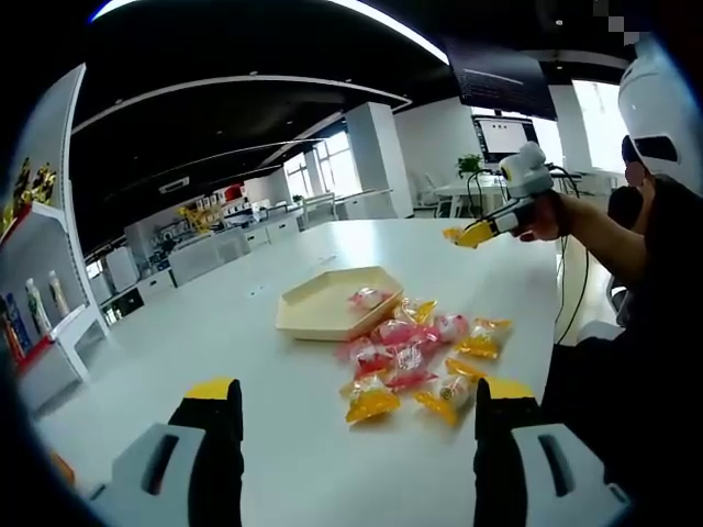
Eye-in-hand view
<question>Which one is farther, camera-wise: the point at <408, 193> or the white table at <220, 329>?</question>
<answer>the point at <408, 193></answer>
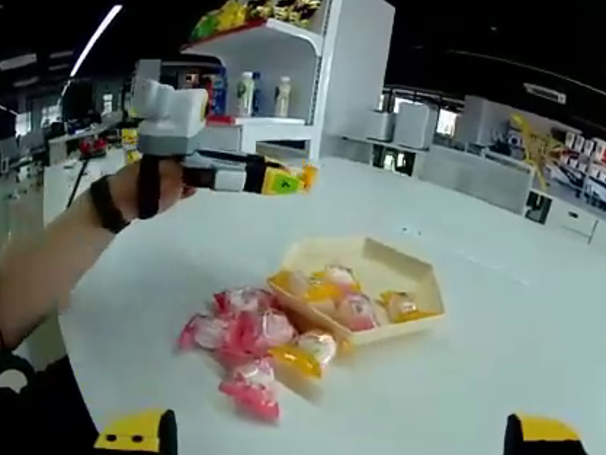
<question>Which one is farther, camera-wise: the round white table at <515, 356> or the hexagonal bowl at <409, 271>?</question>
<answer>the hexagonal bowl</answer>
